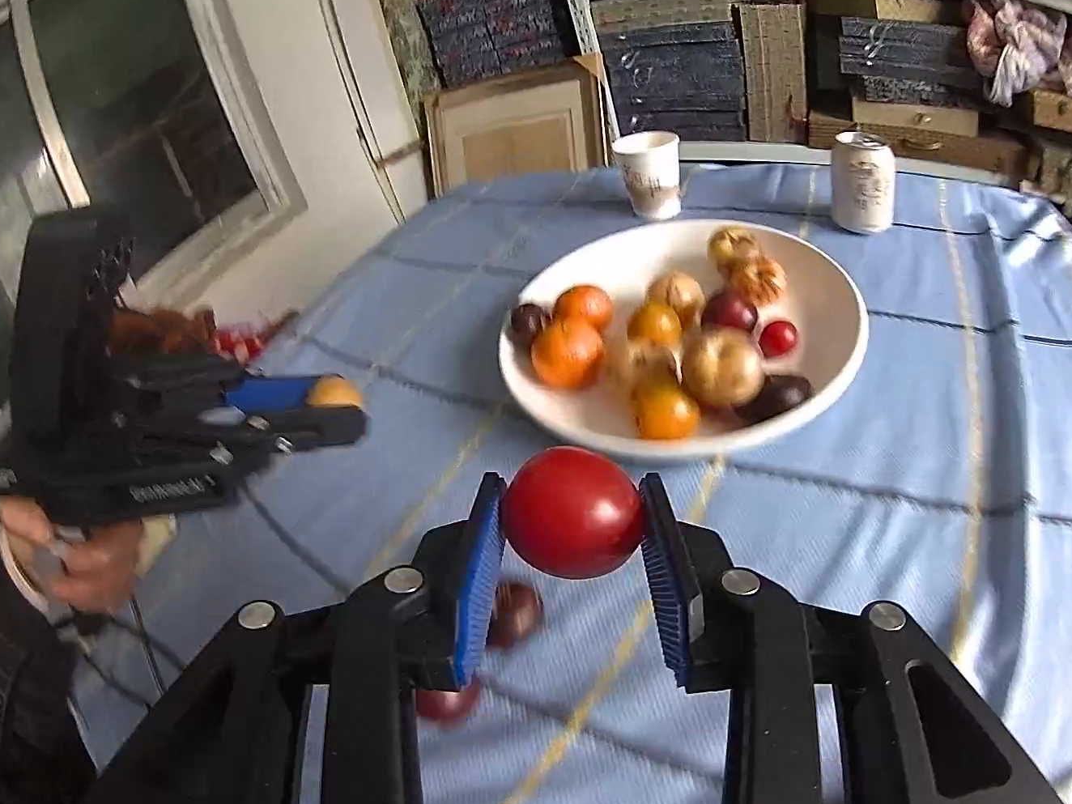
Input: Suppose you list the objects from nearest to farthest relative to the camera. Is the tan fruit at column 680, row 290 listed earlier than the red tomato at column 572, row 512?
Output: No
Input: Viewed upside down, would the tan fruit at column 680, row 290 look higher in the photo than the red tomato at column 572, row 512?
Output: No
